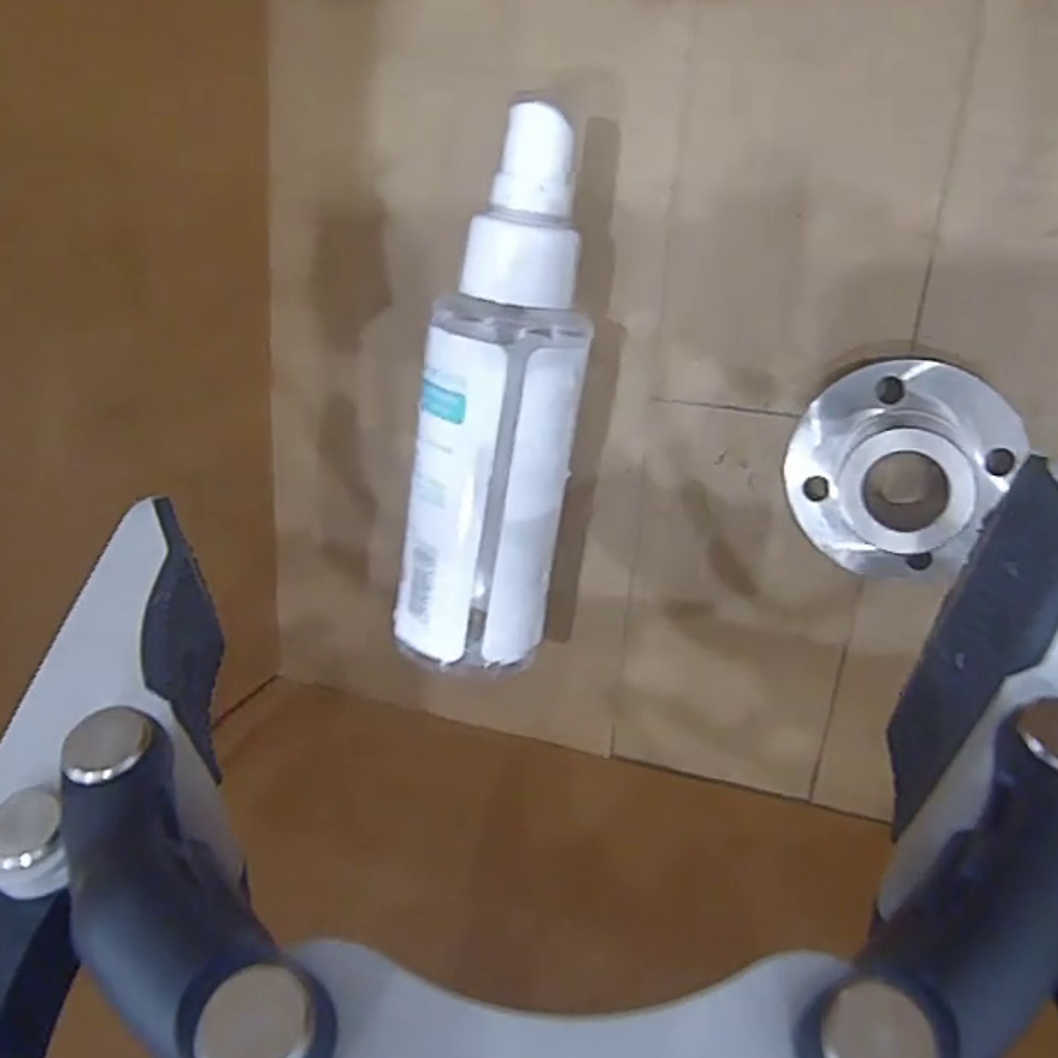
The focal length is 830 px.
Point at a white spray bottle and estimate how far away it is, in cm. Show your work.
Position in the image: (505, 348)
Edge pixels: (454, 669), (548, 103)
Span in the image = sqrt((548 - 454)^2 + (669 - 103)^2) = 574 px
True span ≈ 13.1 cm
Distance = focal length * true span / span in the image = 830 * 13.1 / 574 = 18.9 cm
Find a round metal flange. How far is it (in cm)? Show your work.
Position in the image: (903, 455)
Edge pixels: (838, 561), (956, 367)
Span in the image = sqrt((956 - 838)^2 + (561 - 367)^2) = 227 px
True span ≈ 5.4 cm
Distance = focal length * true span / span in the image = 830 * 5.4 / 227 = 19.7 cm
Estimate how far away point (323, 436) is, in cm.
24.4
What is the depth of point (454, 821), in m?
0.211
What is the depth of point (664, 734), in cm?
23.6
